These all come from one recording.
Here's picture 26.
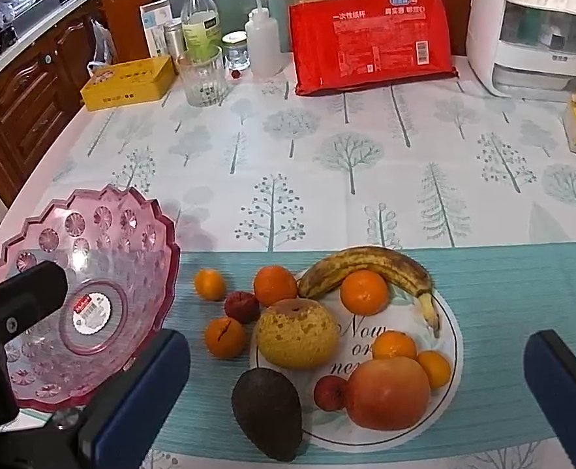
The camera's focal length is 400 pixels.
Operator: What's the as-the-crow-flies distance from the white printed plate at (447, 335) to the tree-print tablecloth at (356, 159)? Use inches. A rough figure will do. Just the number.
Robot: 11
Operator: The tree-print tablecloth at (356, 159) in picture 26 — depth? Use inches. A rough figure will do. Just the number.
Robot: 21
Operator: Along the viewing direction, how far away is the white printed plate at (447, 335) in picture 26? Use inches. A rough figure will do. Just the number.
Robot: 14
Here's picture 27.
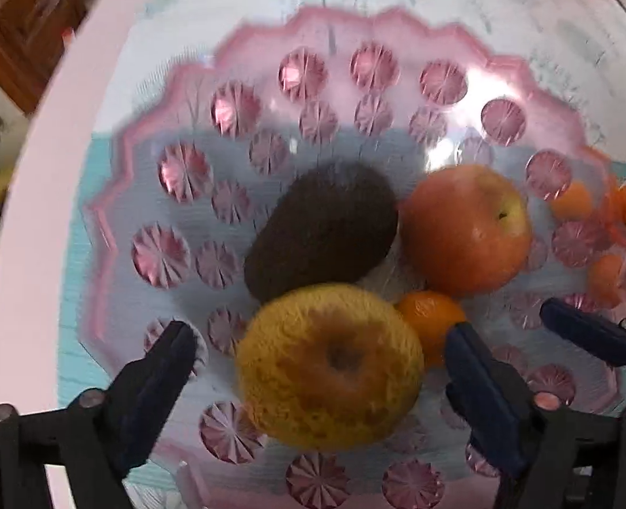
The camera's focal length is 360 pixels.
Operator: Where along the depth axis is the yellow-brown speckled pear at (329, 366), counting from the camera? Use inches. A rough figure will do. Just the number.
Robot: 4
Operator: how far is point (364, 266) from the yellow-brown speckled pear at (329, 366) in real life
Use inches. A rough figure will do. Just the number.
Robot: 2
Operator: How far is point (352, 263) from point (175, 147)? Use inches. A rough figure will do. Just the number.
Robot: 4
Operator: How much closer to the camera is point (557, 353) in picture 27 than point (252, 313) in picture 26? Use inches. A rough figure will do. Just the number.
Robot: 10
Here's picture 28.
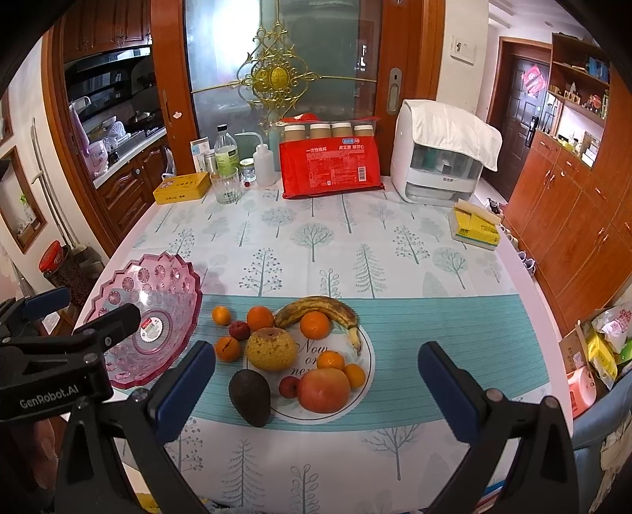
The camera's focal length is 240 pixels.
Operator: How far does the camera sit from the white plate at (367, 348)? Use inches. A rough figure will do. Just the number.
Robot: 15
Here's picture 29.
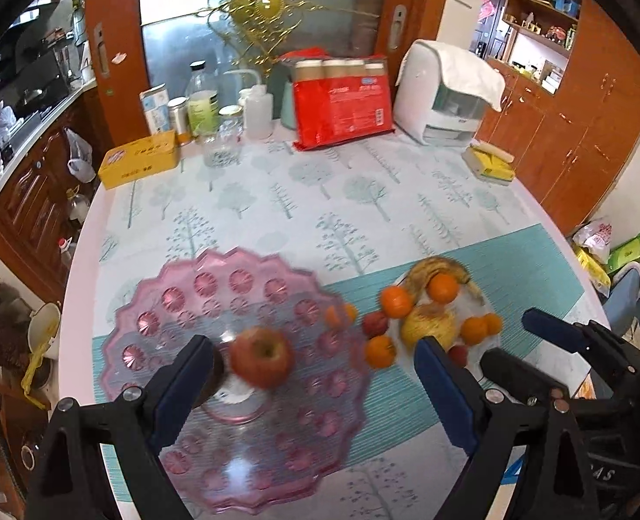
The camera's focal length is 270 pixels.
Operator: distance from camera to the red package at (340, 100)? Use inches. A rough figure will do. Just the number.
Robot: 20
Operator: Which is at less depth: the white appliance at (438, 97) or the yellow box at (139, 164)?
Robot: yellow box
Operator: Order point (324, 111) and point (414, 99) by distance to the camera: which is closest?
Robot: point (324, 111)
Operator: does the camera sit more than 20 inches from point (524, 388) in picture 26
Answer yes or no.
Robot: No
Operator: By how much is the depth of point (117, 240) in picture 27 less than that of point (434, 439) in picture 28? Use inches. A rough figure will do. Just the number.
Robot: 5
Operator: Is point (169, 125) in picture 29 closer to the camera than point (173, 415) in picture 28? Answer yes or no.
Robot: No
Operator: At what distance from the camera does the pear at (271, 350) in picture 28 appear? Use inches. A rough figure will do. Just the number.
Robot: 12
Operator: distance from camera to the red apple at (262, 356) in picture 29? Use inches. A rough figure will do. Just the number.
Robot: 9
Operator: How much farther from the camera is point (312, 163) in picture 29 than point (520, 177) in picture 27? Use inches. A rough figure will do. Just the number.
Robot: 14
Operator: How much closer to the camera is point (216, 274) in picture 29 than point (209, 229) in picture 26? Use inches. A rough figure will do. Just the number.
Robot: 7
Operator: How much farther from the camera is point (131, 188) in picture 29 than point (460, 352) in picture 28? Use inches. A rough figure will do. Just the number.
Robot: 3
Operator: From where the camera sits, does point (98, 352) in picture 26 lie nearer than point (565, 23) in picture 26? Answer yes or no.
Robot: Yes
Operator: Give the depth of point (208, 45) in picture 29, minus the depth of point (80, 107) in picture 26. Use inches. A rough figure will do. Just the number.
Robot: -49
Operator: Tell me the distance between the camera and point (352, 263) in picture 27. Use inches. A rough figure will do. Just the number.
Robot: 6
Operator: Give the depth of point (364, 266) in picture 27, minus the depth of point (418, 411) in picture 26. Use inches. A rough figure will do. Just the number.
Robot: -5
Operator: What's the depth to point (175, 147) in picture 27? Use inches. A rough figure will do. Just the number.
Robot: 6
